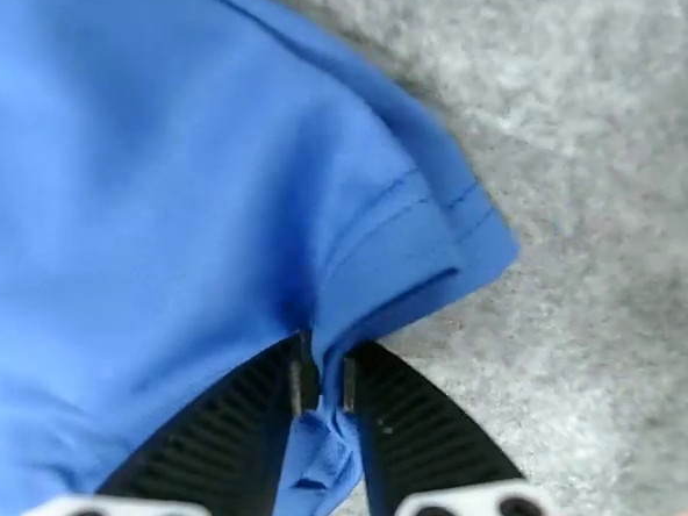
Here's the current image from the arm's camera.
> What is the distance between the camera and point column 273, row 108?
118 mm
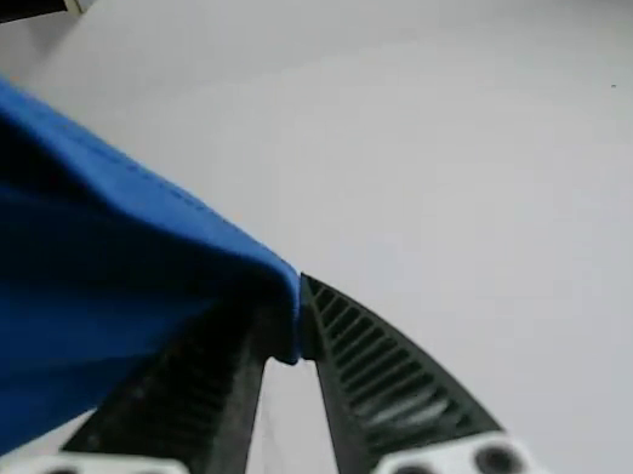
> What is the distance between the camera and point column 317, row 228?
542 mm
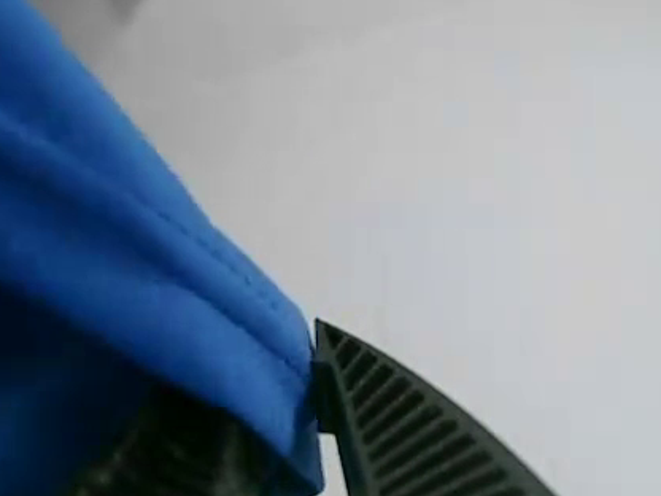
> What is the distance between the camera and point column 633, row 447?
431 mm
